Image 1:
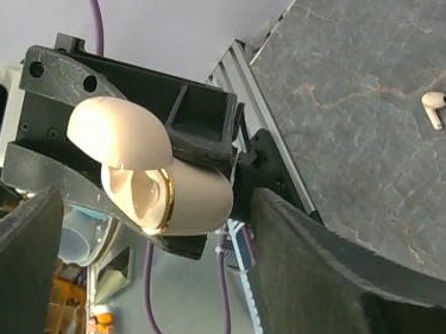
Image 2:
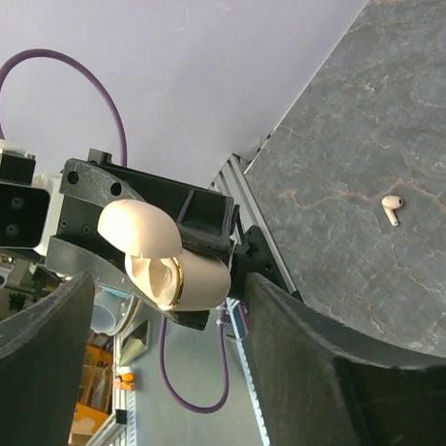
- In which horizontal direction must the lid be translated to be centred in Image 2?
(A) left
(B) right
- B
